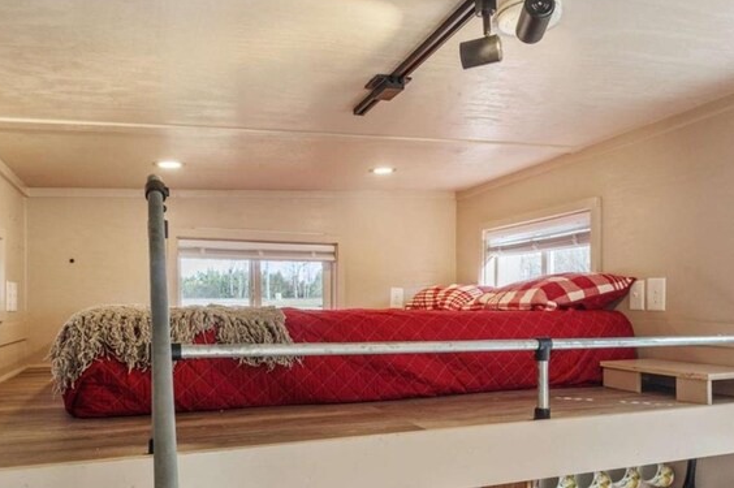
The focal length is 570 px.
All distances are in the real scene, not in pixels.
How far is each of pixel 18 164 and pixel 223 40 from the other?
1874 millimetres

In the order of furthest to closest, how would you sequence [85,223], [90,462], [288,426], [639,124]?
[85,223]
[639,124]
[288,426]
[90,462]

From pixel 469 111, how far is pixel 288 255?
2.05 meters

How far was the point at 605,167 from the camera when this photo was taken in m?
2.81

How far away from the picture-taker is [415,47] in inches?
66.7

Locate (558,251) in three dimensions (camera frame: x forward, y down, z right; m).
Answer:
(3.28, 0.05, 1.12)

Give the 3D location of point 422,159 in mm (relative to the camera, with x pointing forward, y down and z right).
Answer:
(3161, -474, 311)

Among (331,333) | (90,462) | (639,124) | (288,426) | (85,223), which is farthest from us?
(85,223)

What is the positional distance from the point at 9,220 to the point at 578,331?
2991 mm

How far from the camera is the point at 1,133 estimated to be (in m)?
2.42

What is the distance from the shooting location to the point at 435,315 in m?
2.24

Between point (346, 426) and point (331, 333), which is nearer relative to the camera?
point (346, 426)

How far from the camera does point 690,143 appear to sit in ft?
7.71

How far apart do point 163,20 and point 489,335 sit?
157 centimetres

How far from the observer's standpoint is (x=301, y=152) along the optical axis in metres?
2.94

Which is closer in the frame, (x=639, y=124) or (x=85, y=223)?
(x=639, y=124)

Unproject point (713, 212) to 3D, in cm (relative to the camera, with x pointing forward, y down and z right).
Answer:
(223, -13, 139)

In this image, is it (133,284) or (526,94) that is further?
(133,284)

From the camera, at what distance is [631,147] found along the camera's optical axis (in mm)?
2647

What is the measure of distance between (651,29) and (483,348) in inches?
40.6

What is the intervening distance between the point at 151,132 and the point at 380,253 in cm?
202

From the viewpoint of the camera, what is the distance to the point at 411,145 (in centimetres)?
285

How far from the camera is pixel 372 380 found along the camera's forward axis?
6.57 feet
